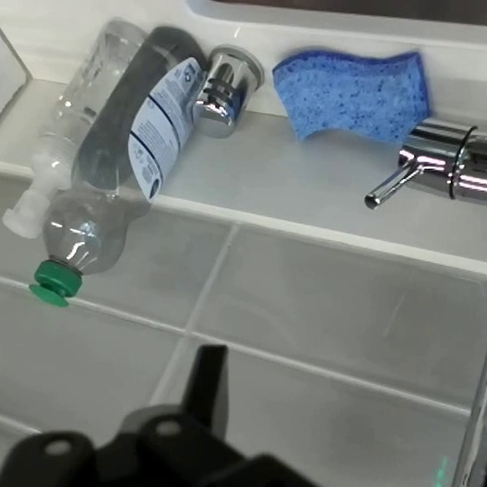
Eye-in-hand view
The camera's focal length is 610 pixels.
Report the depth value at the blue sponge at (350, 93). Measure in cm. 44.7 cm, roughly.
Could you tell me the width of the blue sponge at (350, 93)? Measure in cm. Probably around 5.9 cm.
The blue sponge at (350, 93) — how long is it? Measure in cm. It comes to about 10.8 cm.
